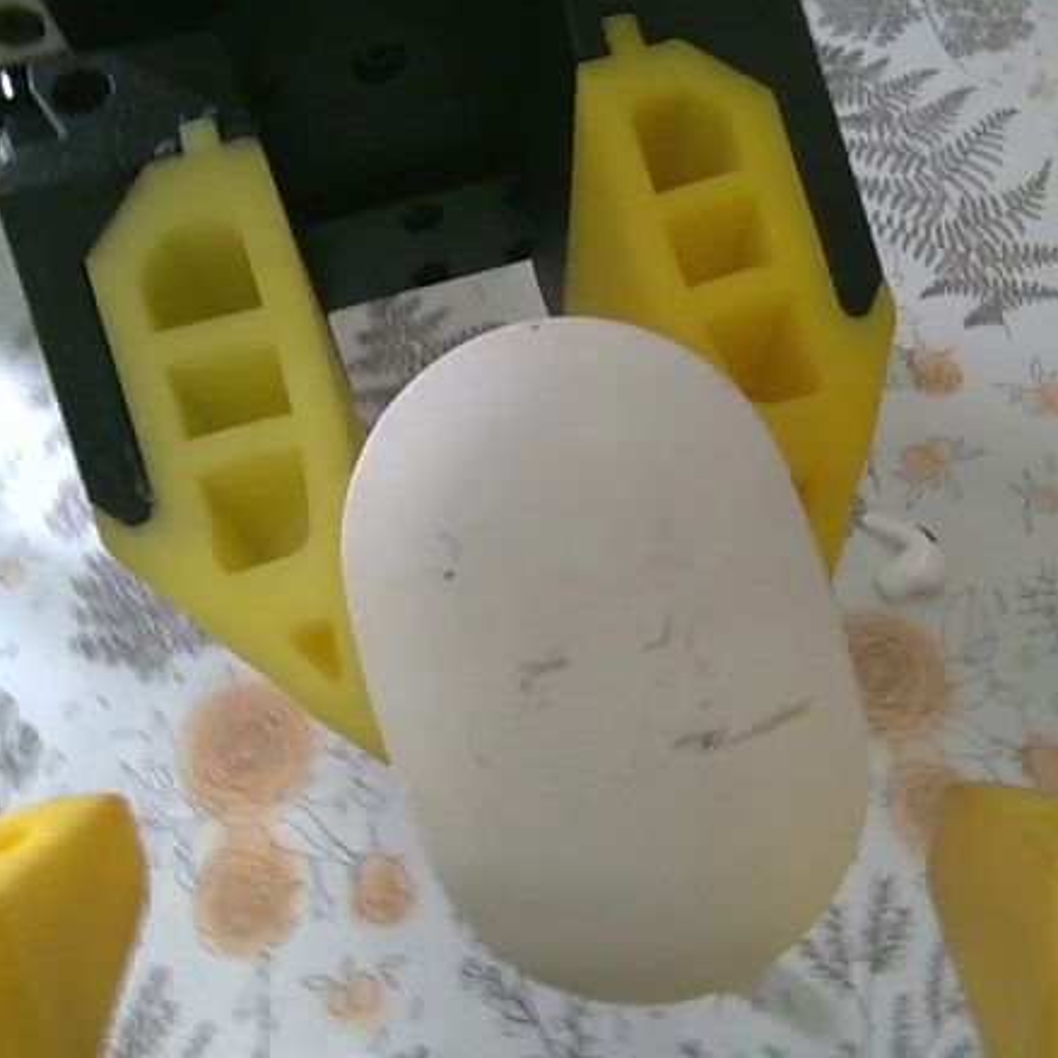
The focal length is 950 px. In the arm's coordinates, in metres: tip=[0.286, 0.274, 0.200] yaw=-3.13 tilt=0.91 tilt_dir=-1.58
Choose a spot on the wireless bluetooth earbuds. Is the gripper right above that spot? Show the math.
Wireless bluetooth earbuds: pixel (912, 553)
Where the gripper would land: (539, 837)
Gap right in the picture ~ 0.127 m
Gap up in the picture ~ 0.102 m
Picture right, in the arm's axes = (cos(yaw), sin(yaw)) = (cos(-3.13), sin(-3.13)) = (-1.000, -0.012)
Picture up, in the arm's axes = (-sin(yaw), cos(yaw)) = (0.012, -1.000)
Move = gap right * picture right + gap up * picture up = 0.127 * (-1.000, -0.012) + 0.102 * (0.012, -1.000) = (-0.126, -0.104) m
Goal = tip + move = (0.286, 0.274) + (-0.126, -0.104) = (0.160, 0.170) m
Distance to move = sqrt((-0.126)**2 + (-0.104)**2) = 0.163 m
Lined up (within 0.02 m)? 0.163 >= 0.02, so no
